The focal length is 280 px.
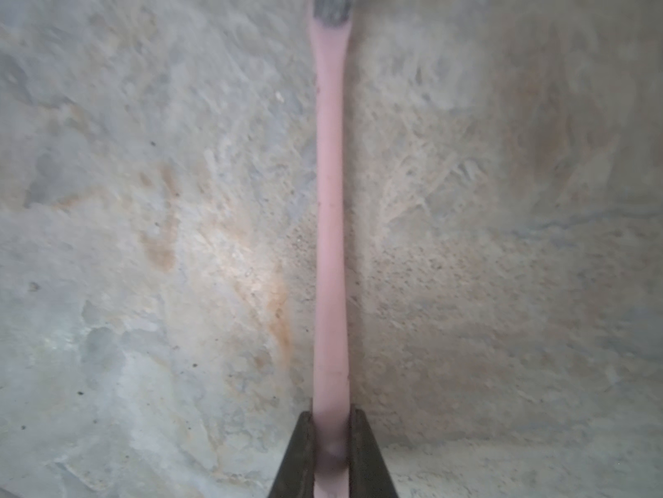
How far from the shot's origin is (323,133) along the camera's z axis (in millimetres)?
75

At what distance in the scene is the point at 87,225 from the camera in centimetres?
9.0

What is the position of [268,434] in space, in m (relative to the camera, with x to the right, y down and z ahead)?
(-0.024, 0.065, 0.101)

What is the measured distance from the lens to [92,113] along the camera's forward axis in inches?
3.23

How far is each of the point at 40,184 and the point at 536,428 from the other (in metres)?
0.18

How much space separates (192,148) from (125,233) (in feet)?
0.11

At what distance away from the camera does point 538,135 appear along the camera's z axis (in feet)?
0.24

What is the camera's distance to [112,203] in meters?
0.09

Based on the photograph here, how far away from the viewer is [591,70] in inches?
2.74

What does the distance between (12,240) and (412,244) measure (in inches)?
5.16

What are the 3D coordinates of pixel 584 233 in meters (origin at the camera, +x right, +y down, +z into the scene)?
(0.070, -0.004, 0.077)

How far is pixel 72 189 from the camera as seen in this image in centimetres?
8.7

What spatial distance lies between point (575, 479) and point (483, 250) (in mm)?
86

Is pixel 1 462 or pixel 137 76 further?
pixel 1 462

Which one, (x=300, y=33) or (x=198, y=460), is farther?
(x=198, y=460)

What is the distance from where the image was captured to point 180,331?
95 mm

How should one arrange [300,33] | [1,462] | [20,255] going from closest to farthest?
[300,33] < [20,255] < [1,462]
